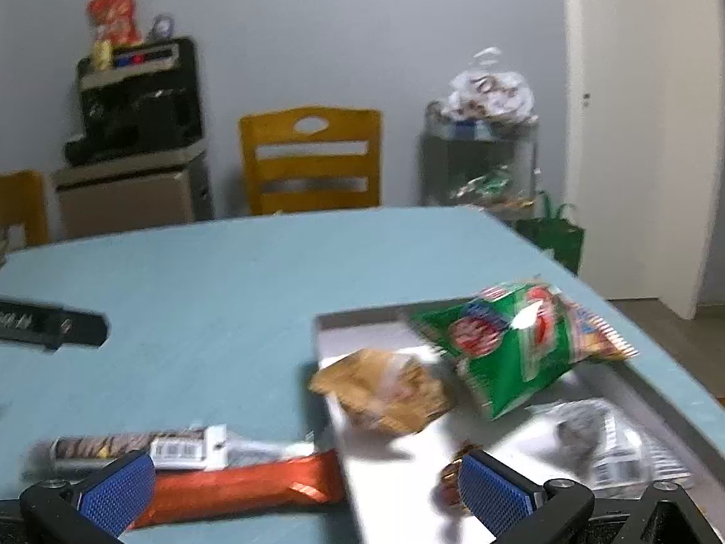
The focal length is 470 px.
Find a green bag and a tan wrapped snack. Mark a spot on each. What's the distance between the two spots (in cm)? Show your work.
Green bag: pixel (510, 344), depth ≈ 24.7 cm
Tan wrapped snack: pixel (380, 392), depth ≈ 24.9 cm
Offset in the image plane ≈ 7.8 cm
Depth offset = 24.9 - 24.7 = 0.2 cm
Distance = sqrt(offset in the image plane^2 + depth offset^2) = sqrt(7.8^2 + 0.2^2) = 7.8 cm
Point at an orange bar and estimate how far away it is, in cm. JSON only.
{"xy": [234, 487], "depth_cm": 22.9}
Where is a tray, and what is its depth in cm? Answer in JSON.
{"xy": [329, 324], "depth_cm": 34.3}
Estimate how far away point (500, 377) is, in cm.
24.4
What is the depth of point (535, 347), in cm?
24.9
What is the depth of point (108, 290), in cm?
51.8
